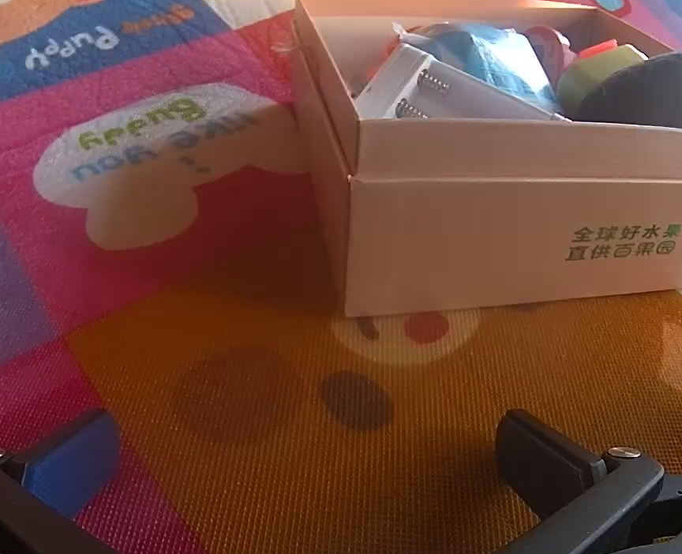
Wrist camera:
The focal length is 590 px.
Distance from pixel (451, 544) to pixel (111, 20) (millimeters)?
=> 372 millimeters
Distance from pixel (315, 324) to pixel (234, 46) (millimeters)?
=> 252 millimeters
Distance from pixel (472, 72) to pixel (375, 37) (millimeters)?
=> 114 millimeters
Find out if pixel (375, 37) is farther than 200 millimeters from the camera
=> yes
